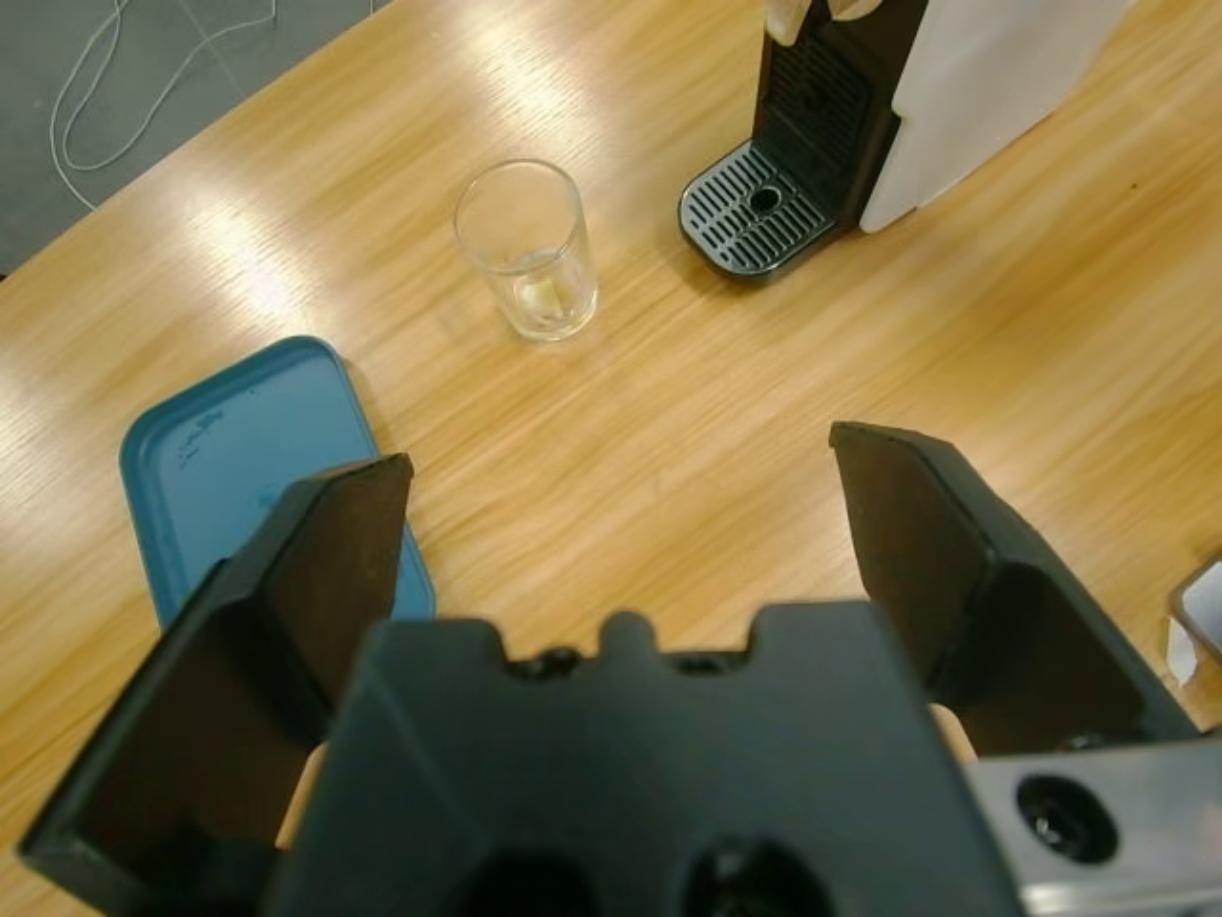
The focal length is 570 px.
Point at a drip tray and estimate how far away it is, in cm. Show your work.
Location: (749, 218)
Endpoints: (711, 260), (792, 179)
Size in the image = √((792 - 711)² + (260 - 179)²) = 115 px
True size ≈ 7.5 cm
Depth = focal length · true size / size in the image = 570 · 7.5 / 115 = 37.2 cm
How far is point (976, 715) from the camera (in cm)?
8.4
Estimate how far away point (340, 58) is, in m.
0.455
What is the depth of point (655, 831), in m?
0.041
